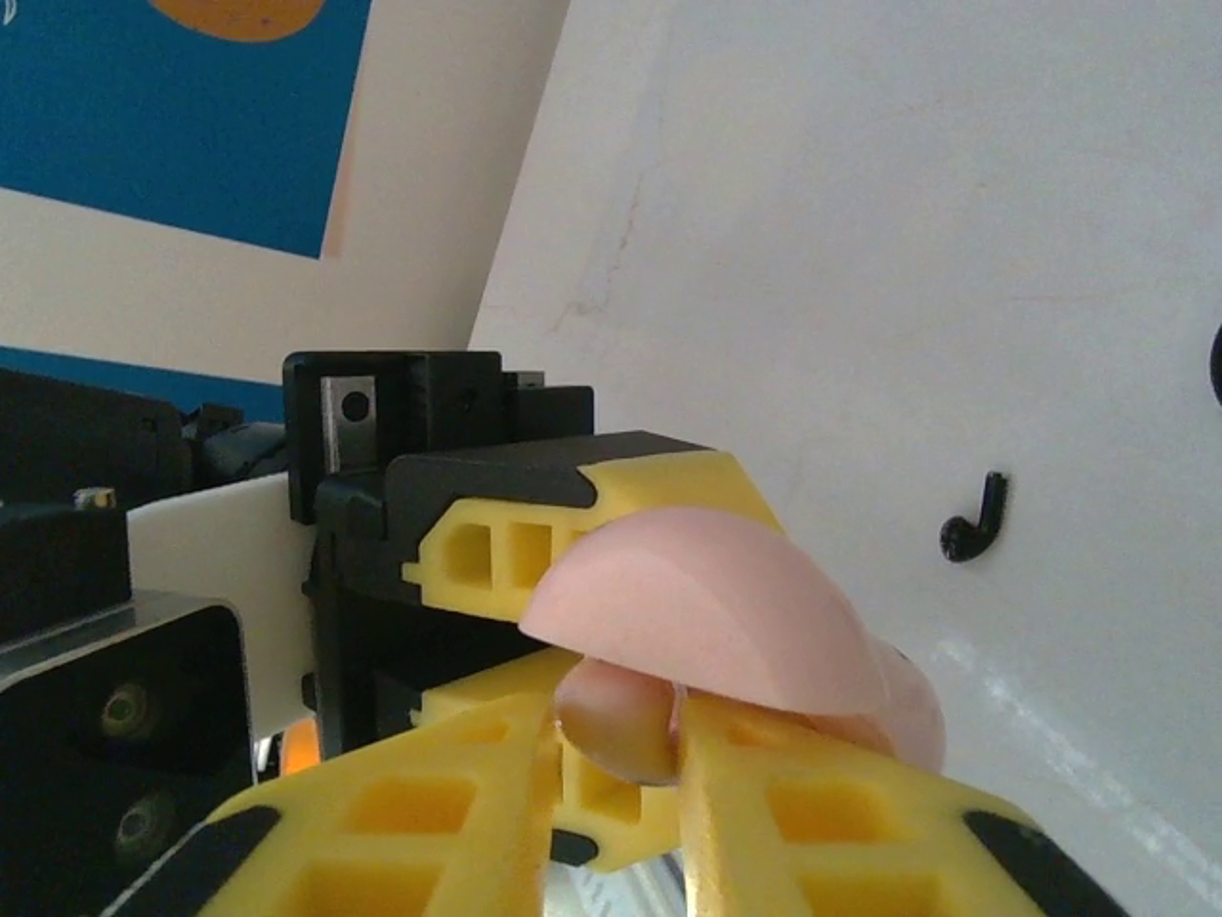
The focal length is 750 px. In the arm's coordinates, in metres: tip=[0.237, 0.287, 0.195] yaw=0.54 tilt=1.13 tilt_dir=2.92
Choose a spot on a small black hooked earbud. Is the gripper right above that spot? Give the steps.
Small black hooked earbud: at (965, 539)
Going straight down, the gripper lands at: (617, 726)
Offset right in the picture ≈ -0.060 m (measured in the arm's xy plane; from this camera angle, the point appears right of the landing spot)
Offset up in the picture ≈ 0.038 m
Picture right, in the arm's axes = (cos(yaw), sin(yaw)) = (cos(0.54), sin(0.54)) = (0.858, 0.514)
Picture up, in the arm's axes = (-sin(yaw), cos(yaw)) = (-0.514, 0.858)
Move = offset right · picture right + offset up · picture up = -0.060 · (0.858, 0.514) + 0.038 · (-0.514, 0.858) = (-0.071, 0.002) m
New position = tip + move = (0.237, 0.287) + (-0.071, 0.002) = (0.166, 0.289) m
Length of the move = √((-0.071)² + 0.002²) = 0.071 m
Lined up (within 0.02 m)? 0.071 ≥ 0.02, so no
